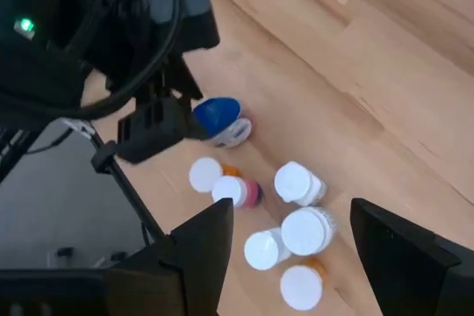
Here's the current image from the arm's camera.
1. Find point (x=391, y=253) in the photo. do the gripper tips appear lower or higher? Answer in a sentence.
In the photo, the gripper tips appear higher than point (x=391, y=253).
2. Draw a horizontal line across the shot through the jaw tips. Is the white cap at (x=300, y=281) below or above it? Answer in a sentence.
The white cap at (x=300, y=281) appears below the jaw tips in the shot.
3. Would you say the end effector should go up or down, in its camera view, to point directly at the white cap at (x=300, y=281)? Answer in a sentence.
Move down in the image.
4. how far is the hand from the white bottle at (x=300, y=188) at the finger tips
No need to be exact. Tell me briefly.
Looks like 192 mm.
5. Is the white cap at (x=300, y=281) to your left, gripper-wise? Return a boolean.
False
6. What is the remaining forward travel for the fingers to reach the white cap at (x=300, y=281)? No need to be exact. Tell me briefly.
Roughly 140 mm ahead of the tips.
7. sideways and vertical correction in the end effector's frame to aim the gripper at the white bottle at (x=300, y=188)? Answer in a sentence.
You'd move 23 mm right and 77 mm down.
